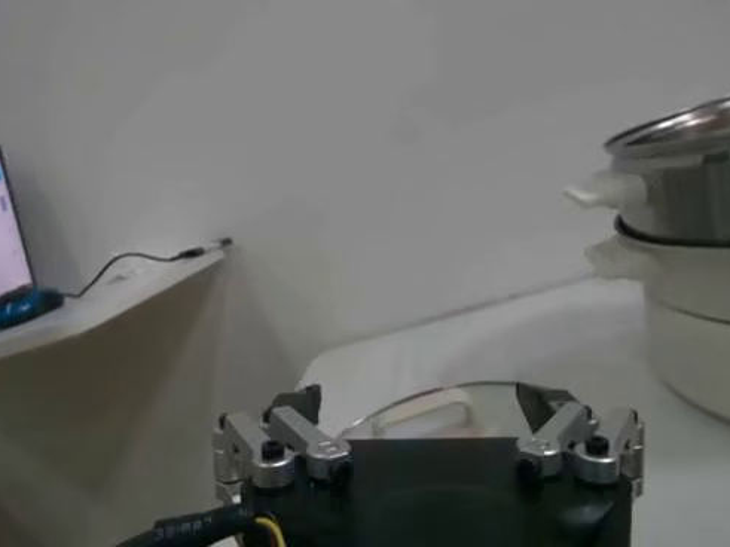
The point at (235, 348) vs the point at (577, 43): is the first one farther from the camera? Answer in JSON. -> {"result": true}
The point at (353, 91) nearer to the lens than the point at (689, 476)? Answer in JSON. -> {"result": false}
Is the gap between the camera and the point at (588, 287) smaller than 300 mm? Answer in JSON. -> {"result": false}
